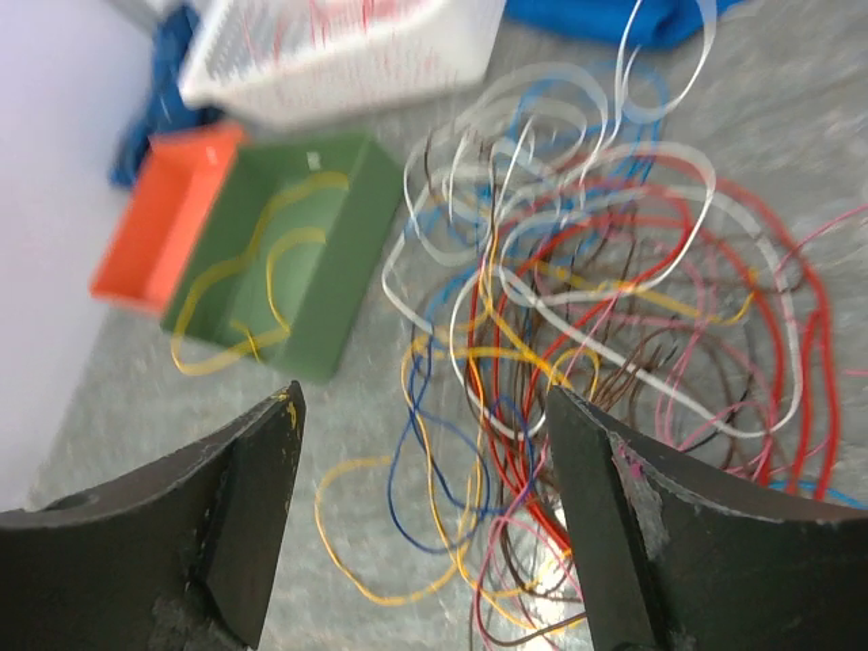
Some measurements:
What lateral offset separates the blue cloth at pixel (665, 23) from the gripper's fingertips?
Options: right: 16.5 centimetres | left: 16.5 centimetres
right: 16.5 centimetres
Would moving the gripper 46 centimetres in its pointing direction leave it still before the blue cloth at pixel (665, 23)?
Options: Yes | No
No
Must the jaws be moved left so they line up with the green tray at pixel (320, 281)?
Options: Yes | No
Yes
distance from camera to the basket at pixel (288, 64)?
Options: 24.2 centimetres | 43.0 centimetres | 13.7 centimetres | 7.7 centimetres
43.0 centimetres
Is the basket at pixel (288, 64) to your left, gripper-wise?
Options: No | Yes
Yes
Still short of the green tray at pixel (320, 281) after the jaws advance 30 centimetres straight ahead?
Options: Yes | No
No
